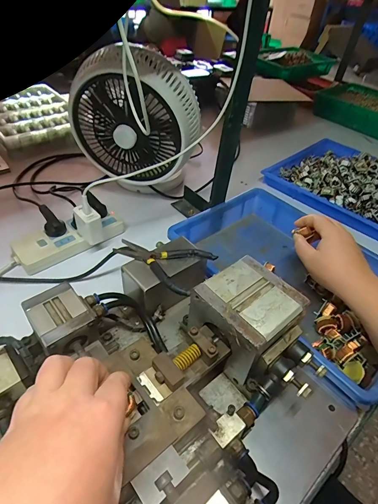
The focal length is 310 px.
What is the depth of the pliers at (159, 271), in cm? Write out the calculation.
Edge pixels: (114, 248), (187, 297)
Physical span across the line of sight ≈ 11.2 cm
Apparent span = √((187 − 114)² + (297 − 248)²) = 88 px
Depth = focal length × physical span ÷ apparent span = 310 × 11.2 ÷ 88 = 39.5 cm
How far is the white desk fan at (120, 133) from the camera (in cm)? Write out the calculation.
Edge pixels: (134, 43), (134, 185)
Physical span across the line of sight ≈ 27.5 cm
Apparent span = 185 − 43 = 142 px
Depth = focal length × physical span ÷ apparent span = 310 × 27.5 ÷ 142 = 60.0 cm
